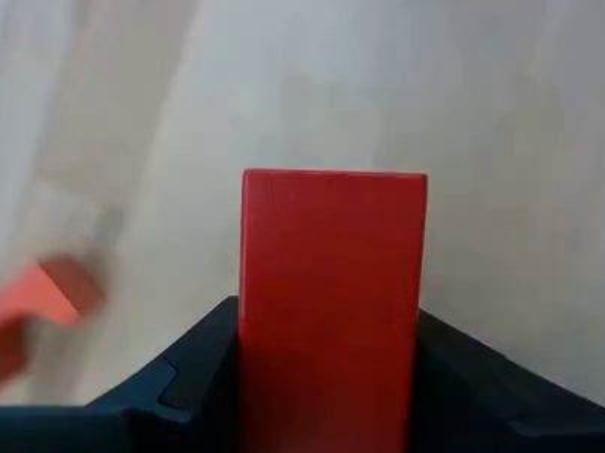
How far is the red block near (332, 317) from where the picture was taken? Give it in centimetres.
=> About 8.0 centimetres from the camera.
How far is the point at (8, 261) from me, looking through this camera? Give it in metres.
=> Somewhere near 0.211 metres.
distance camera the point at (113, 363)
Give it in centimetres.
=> Around 21.5 centimetres.
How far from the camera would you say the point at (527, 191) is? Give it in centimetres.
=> It's 21.7 centimetres away.
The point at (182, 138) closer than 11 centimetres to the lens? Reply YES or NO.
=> NO
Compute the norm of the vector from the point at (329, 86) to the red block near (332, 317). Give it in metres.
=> They're about 0.152 metres apart.
